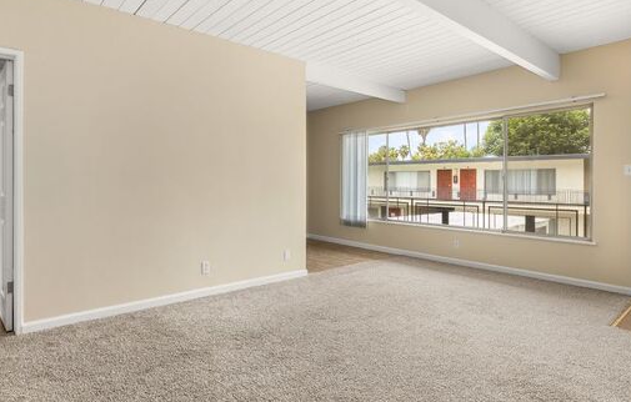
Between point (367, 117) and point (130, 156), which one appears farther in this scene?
point (367, 117)

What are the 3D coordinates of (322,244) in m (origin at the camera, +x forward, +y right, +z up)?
(7.30, 0.12, -0.78)

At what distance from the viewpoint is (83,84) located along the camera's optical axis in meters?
3.07

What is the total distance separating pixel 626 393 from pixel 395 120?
472cm

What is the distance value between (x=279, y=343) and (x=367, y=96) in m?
4.60

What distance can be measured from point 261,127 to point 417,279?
2496mm

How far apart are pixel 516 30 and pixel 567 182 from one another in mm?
2010

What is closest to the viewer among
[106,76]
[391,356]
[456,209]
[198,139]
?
[391,356]

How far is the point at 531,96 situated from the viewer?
4.82m

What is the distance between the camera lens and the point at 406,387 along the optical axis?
2.23 metres

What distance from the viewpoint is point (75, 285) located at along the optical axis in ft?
10.1

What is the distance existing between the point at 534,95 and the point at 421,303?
2.94 m

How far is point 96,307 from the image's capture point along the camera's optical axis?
3199 mm

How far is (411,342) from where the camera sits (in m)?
2.84

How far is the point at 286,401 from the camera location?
6.79 ft

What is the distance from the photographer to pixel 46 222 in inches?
116

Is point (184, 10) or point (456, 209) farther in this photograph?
point (456, 209)

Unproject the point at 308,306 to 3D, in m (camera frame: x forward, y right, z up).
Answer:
(3.62, -0.08, -0.95)

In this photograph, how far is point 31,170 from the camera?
113 inches

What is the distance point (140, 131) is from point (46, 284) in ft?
4.66

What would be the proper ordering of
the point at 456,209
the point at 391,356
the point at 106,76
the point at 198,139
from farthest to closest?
the point at 456,209 → the point at 198,139 → the point at 106,76 → the point at 391,356

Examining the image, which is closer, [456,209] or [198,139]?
[198,139]

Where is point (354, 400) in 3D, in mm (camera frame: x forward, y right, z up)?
(2091, 195, -1023)
